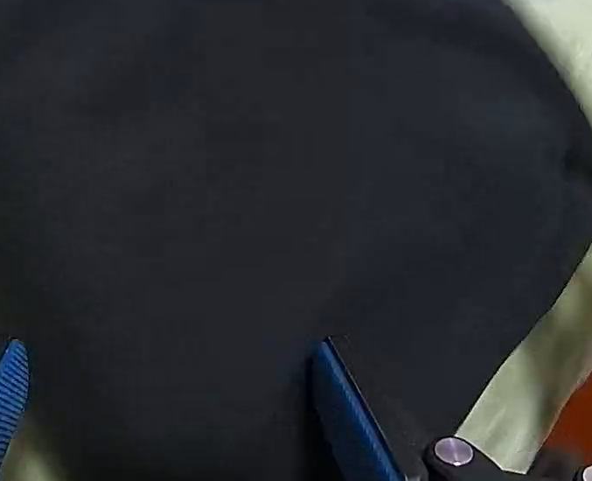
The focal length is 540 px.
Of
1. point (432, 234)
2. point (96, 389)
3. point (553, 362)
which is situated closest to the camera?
point (96, 389)

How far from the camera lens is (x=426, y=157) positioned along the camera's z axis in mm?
195

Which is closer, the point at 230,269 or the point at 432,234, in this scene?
the point at 230,269

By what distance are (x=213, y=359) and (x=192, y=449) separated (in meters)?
0.022

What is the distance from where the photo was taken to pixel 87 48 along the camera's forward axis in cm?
15.8

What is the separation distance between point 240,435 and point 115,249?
0.056 metres

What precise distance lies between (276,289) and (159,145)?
0.177ft

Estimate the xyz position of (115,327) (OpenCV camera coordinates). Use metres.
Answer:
(-0.043, 0.021, 0.124)

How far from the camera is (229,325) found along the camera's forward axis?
13.3 cm

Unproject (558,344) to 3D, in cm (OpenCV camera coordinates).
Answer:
(15.5, 6.0, 28.3)

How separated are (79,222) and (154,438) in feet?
0.193

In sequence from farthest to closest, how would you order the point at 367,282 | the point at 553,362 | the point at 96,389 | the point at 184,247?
the point at 553,362 > the point at 367,282 > the point at 184,247 > the point at 96,389

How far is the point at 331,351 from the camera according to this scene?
121 millimetres

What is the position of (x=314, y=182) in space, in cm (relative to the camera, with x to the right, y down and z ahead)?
(0.6, -1.8, 16.7)

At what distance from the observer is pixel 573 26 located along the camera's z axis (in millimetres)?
519

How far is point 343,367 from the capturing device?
11.3 cm

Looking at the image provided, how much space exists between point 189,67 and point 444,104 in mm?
107

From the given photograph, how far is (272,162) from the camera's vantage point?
0.540 feet

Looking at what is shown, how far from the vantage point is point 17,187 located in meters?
0.132

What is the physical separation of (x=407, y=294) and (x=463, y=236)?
0.037 metres

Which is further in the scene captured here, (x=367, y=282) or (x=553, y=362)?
(x=553, y=362)

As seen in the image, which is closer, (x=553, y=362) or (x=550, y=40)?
(x=553, y=362)

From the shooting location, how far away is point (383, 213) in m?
0.174
